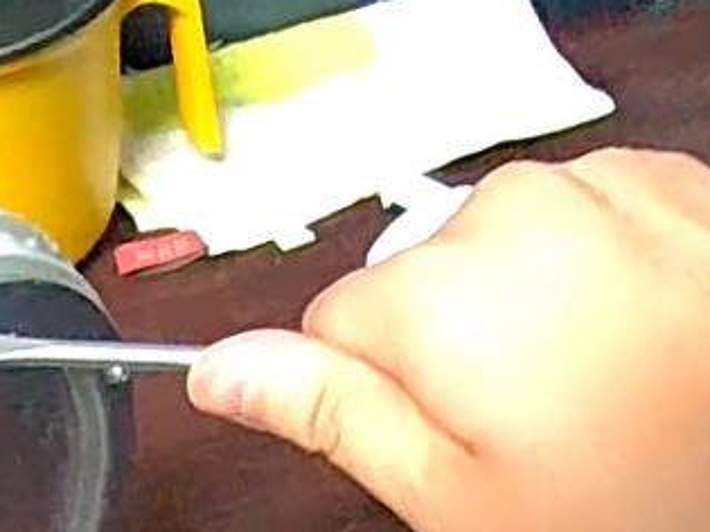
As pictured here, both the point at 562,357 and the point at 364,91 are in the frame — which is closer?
the point at 562,357

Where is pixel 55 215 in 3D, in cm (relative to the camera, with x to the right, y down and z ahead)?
(-12.3, -2.1, 51.9)

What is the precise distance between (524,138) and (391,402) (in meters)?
0.471

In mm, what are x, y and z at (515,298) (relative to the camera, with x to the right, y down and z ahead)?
(25, 5, 201)

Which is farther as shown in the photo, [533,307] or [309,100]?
[309,100]

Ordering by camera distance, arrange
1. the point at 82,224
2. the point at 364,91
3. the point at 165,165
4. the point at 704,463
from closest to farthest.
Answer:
the point at 704,463 < the point at 82,224 < the point at 165,165 < the point at 364,91

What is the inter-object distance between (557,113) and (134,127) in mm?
223

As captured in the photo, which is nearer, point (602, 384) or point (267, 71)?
point (602, 384)

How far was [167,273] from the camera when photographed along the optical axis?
0.548 meters

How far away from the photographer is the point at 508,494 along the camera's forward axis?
0.646 feet

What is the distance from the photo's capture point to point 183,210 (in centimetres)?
57.0

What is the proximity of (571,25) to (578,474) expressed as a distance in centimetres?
66.6

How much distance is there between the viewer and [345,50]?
0.665 m

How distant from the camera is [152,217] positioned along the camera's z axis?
567 millimetres

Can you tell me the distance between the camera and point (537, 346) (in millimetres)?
196

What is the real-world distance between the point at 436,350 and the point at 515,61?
1.665 ft

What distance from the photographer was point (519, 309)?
20.0 centimetres

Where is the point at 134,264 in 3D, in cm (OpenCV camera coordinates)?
(-9.4, 0.0, 54.0)

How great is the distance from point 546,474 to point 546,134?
0.494 metres

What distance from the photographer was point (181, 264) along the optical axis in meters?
0.551

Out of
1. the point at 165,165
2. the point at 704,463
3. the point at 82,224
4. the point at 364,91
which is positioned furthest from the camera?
the point at 364,91

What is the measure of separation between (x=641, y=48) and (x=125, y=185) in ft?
1.233

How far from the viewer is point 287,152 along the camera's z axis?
61.6cm
